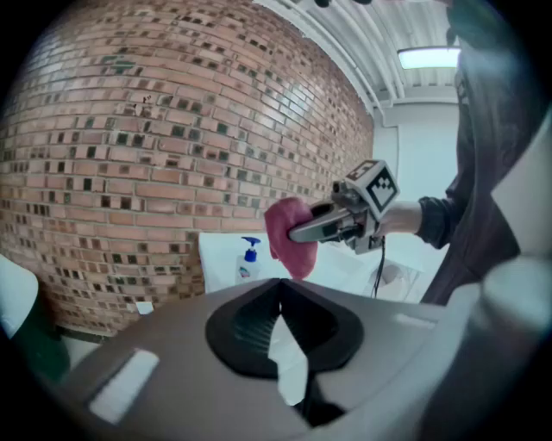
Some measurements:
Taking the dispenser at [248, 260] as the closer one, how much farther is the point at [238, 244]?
29.1 cm

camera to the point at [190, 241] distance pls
52.1 cm

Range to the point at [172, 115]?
34.7 cm

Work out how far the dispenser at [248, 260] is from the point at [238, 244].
31.4 cm

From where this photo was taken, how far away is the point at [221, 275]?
37.5 cm

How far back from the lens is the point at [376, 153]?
154.3 cm

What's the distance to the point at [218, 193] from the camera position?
54.8 cm

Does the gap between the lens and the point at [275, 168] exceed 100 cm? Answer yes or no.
No

